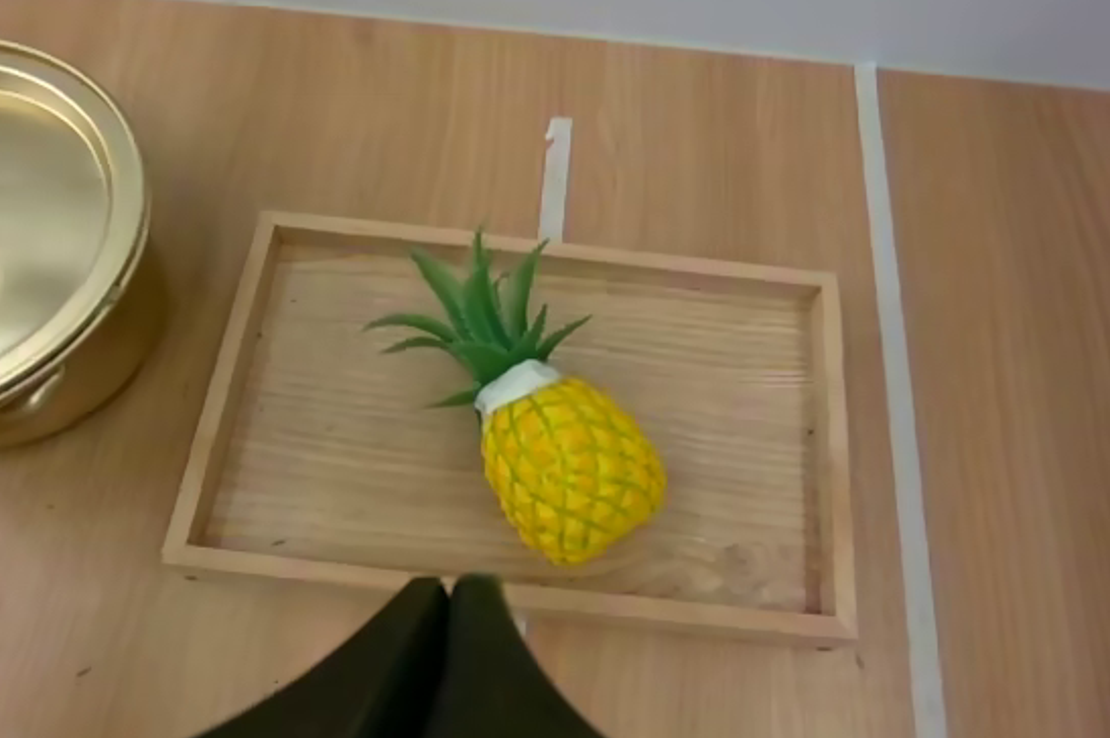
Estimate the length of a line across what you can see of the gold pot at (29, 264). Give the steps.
Actual size ≈ 15.9 cm
Edges: (29, 49), (29, 443)
Apparent size = 443 - 49 = 394 px
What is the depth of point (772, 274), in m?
0.348
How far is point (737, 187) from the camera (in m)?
0.395
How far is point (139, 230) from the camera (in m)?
0.289
